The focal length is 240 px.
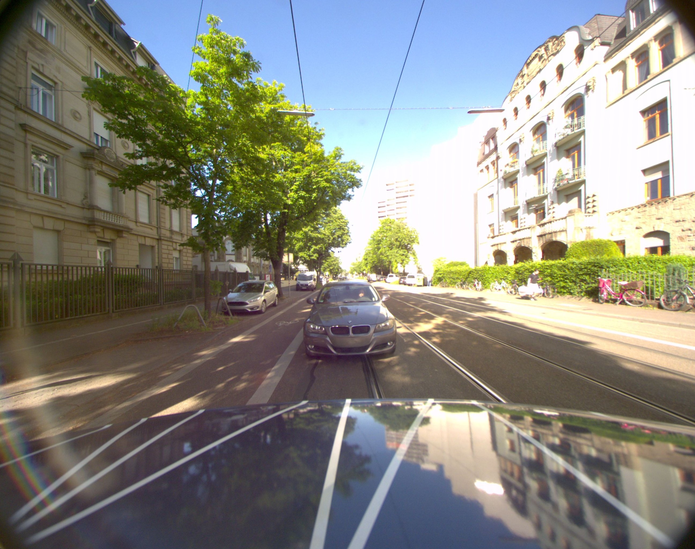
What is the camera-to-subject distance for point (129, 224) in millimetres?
16704

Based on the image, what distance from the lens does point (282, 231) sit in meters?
16.1

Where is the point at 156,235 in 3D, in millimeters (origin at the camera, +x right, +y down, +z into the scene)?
(-15071, -3300, 19139)

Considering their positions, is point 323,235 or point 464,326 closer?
point 464,326

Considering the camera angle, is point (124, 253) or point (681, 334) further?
point (124, 253)

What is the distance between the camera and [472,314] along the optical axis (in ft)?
32.5

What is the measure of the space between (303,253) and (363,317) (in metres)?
29.4

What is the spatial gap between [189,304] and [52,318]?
5.94 m

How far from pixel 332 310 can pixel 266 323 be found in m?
5.25

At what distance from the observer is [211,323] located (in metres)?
8.36

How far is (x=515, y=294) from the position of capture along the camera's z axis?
16262 millimetres

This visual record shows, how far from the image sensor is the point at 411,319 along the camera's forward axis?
29.2 feet

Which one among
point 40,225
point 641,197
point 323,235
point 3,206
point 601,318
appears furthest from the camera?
point 323,235

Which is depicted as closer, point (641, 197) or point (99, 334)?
point (99, 334)

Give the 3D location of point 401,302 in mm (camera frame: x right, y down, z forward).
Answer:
(3133, 1514, 14483)

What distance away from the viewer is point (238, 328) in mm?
8319

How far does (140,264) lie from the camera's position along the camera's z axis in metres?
19.0

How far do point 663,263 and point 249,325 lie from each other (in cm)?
1809

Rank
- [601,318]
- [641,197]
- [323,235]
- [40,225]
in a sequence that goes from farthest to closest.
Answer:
[323,235], [641,197], [40,225], [601,318]

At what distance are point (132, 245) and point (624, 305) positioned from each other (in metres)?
27.3

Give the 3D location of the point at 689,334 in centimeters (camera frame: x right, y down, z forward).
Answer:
(888, 149, 637)

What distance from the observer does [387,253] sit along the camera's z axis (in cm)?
4742

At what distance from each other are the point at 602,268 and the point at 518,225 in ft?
49.7
